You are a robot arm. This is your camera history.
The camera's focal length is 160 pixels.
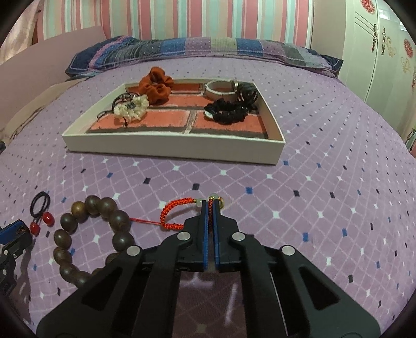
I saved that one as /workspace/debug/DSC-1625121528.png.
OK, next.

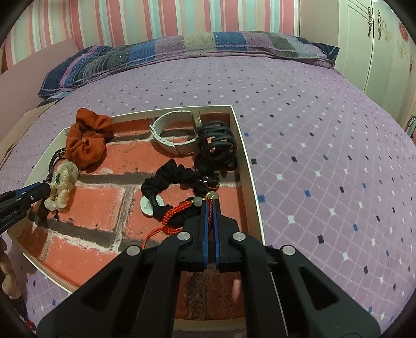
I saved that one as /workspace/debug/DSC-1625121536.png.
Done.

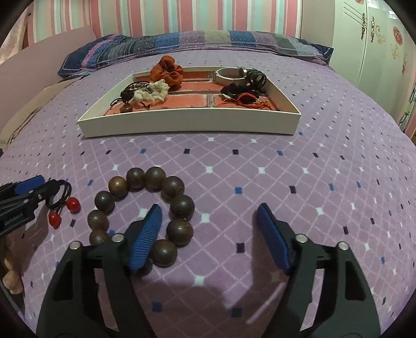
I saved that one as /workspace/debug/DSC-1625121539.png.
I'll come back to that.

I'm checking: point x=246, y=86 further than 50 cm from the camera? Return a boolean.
False

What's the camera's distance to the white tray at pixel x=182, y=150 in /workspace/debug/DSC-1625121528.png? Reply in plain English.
Maybe 17.7 cm.

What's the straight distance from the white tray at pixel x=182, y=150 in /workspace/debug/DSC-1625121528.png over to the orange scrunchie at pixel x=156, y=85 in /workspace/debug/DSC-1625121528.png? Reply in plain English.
My estimate is 20.2 cm.

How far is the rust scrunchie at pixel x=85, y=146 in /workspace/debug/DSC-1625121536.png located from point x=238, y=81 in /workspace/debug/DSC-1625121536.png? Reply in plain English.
Around 36.3 cm, point to point.

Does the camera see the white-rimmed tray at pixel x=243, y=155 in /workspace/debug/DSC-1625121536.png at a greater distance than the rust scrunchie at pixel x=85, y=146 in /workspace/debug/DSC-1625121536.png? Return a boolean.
False

